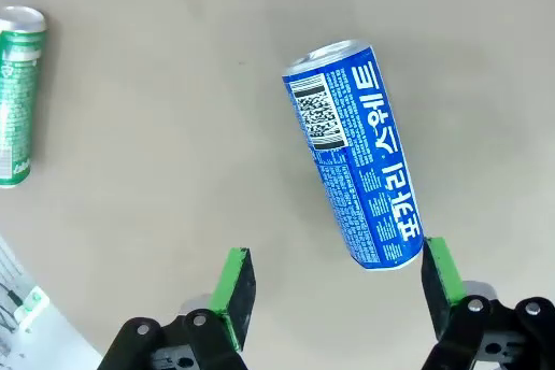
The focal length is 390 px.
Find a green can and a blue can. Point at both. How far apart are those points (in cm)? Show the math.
Green can: at (5, 111), depth ≈ 21.0 cm
Blue can: at (356, 154), depth ≈ 19.4 cm
Gap in the image plane ≈ 23.6 cm
Depth gap = 21.0 − 19.4 = 1.6 cm
Total distance = √(gap in the image plane² + depth gap²) = √(23.6² + 1.6²) = 23.7 cm
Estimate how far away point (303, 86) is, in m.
0.189
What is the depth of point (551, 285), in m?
0.271
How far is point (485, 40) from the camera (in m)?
0.213
